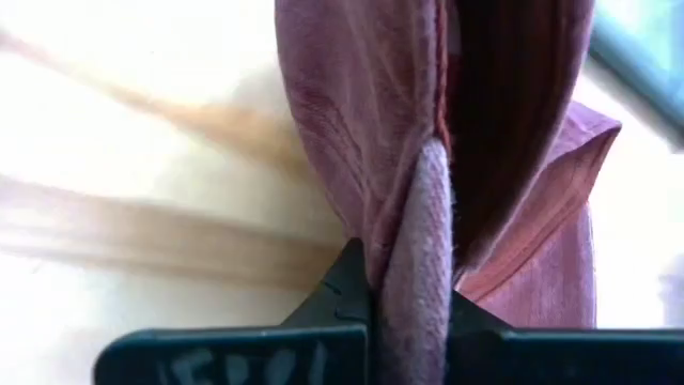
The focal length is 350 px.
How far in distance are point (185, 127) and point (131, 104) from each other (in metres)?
0.02

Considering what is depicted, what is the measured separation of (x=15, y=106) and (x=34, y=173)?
0.02 meters

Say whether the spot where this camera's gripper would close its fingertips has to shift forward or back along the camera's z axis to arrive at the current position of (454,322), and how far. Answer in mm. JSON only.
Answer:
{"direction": "back", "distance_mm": 49}

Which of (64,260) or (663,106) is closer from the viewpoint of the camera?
(64,260)

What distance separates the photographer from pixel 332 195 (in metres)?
0.12

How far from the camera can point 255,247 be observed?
0.15 metres

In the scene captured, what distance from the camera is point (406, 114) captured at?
0.236 feet

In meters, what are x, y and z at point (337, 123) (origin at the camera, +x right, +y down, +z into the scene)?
(-0.002, -0.021, 0.103)

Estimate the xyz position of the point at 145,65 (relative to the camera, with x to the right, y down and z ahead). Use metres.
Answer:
(-0.078, -0.051, 0.134)

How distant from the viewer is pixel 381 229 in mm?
76

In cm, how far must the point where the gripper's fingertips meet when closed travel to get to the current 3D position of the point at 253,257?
6.1

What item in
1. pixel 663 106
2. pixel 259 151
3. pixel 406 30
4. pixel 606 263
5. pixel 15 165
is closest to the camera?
pixel 406 30

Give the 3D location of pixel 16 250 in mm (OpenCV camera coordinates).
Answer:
(-106, 18, 111)

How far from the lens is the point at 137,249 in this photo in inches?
4.98

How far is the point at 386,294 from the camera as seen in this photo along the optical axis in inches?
2.76

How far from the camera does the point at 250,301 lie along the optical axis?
14.4 centimetres

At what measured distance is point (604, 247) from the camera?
27.8 cm

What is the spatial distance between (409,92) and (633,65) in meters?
0.34

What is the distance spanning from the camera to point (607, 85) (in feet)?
0.98

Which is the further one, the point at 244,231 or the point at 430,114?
the point at 244,231

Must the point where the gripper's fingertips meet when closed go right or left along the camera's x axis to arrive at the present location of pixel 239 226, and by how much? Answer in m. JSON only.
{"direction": "left", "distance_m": 0.054}

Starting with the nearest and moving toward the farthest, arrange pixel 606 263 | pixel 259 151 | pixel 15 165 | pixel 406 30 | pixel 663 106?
1. pixel 406 30
2. pixel 15 165
3. pixel 259 151
4. pixel 606 263
5. pixel 663 106

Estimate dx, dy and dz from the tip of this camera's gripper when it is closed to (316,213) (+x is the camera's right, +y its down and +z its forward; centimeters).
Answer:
(-2.3, -1.1, 5.2)

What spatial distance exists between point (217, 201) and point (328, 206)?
1.98 inches

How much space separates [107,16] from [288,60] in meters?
0.08

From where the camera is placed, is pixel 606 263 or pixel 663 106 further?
pixel 663 106

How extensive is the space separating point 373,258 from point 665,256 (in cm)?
39.2
